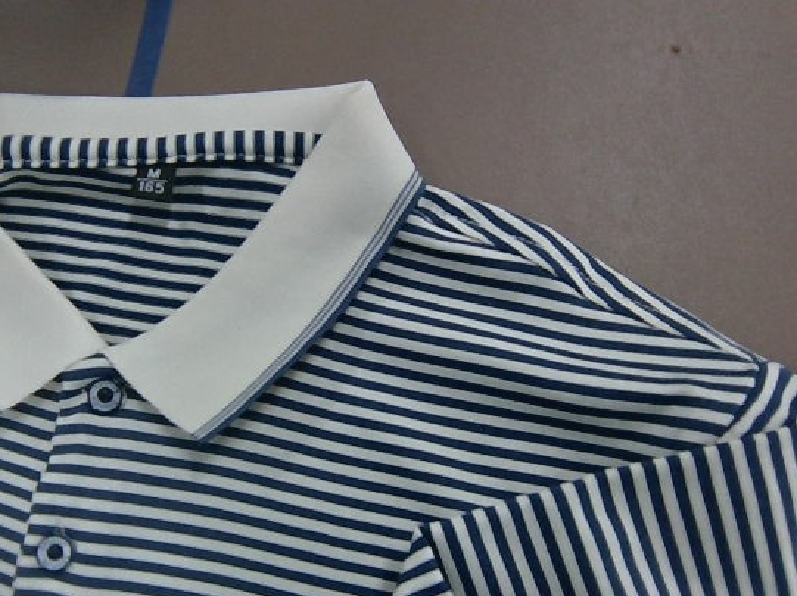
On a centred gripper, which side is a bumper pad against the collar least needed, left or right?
right

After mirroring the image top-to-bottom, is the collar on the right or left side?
left

